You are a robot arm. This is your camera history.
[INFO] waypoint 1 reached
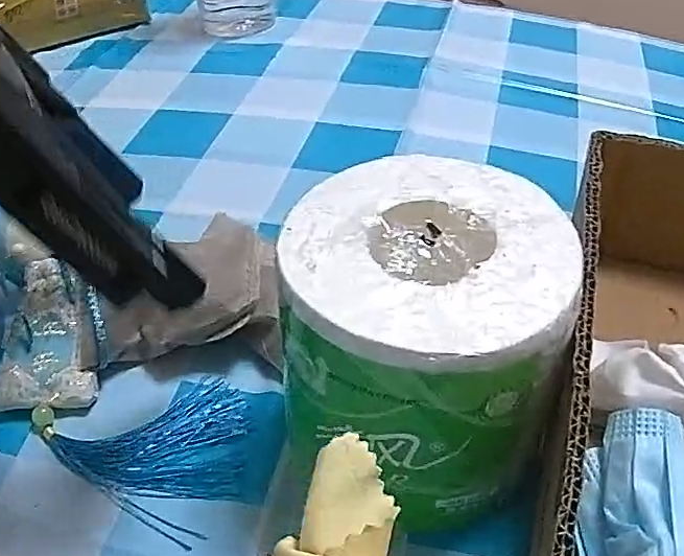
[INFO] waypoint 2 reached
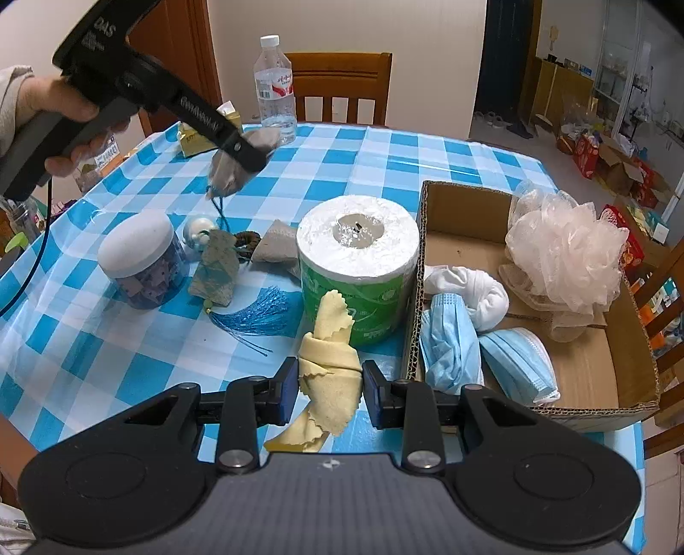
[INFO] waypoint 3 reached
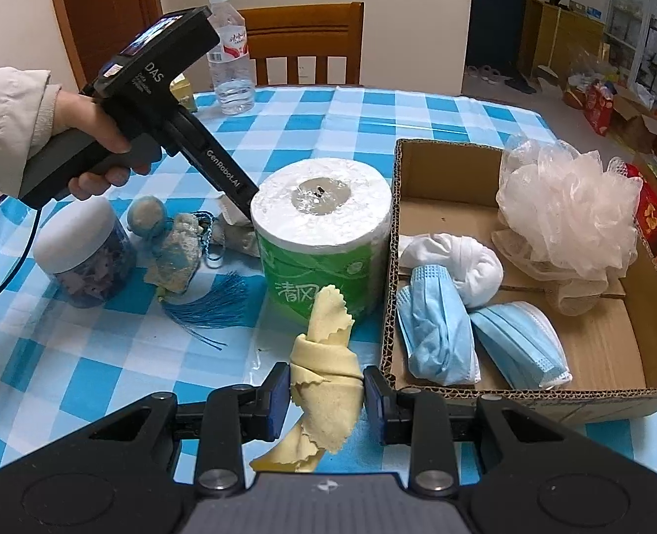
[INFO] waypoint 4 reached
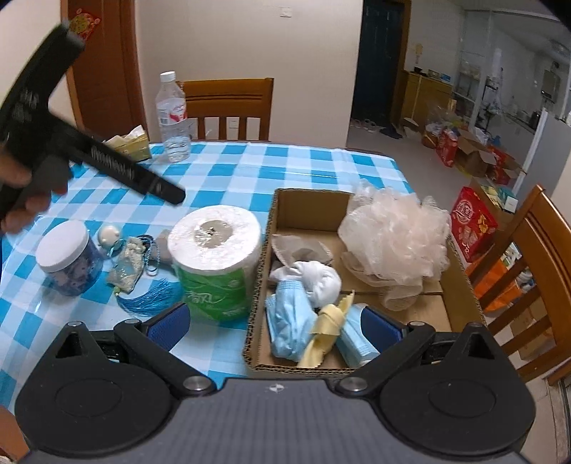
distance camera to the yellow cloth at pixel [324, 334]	23.7cm.
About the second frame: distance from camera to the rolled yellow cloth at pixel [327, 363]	14.0cm.
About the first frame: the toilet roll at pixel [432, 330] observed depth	21.5cm.
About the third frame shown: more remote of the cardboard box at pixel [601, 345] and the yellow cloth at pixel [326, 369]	The cardboard box.
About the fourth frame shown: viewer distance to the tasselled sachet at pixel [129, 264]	32.6cm.
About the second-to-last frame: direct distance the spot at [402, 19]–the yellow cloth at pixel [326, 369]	207.7cm.
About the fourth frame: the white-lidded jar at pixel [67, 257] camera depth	27.0cm.
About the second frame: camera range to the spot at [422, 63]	152.2cm.
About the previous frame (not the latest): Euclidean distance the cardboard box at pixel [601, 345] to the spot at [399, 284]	19.1cm.
